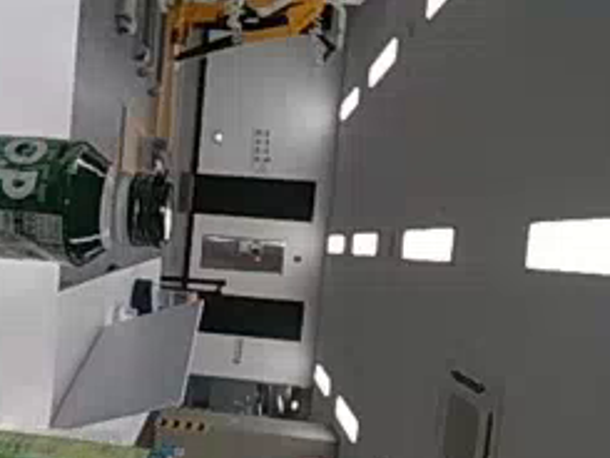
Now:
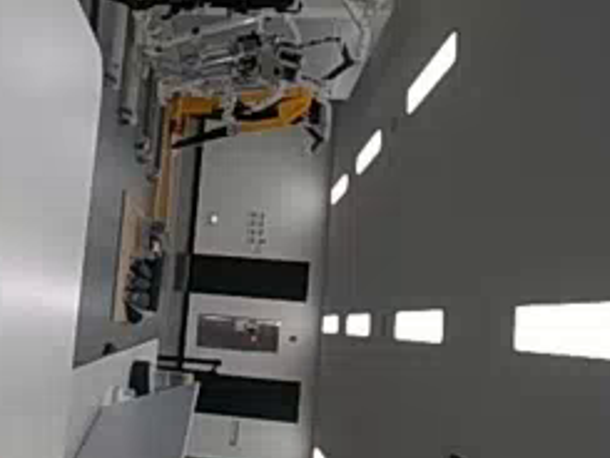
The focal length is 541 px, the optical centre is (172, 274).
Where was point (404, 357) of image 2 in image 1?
[410, 276]
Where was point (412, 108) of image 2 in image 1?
[431, 13]
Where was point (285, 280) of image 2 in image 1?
[290, 199]
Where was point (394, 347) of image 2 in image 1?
[401, 266]
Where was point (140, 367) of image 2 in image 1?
[142, 285]
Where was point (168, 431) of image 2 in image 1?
[170, 352]
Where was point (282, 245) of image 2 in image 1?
[288, 163]
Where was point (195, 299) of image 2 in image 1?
[198, 220]
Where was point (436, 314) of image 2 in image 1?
[446, 233]
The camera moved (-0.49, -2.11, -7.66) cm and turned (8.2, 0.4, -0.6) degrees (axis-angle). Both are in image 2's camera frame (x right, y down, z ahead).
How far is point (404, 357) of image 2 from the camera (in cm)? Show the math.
Same point in image 1: (410, 276)
Lens distortion: small
With the camera's turn undone = (410, 276) rotated by (-8.2, -0.4, 0.6) degrees = (408, 356)
Disparity in x = 408 - 404 = 4 px, too small to triangulate
Estimated depth ≈ 530.5 cm
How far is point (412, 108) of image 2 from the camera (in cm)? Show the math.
Same point in image 1: (431, 13)
Lens distortion: small
With the camera's turn undone = (431, 13) rotated by (-8.2, -0.4, 0.6) degrees = (414, 106)
Disparity in x = 414 - 412 = 2 px, too small to triangulate
Estimated depth ≈ 574.3 cm
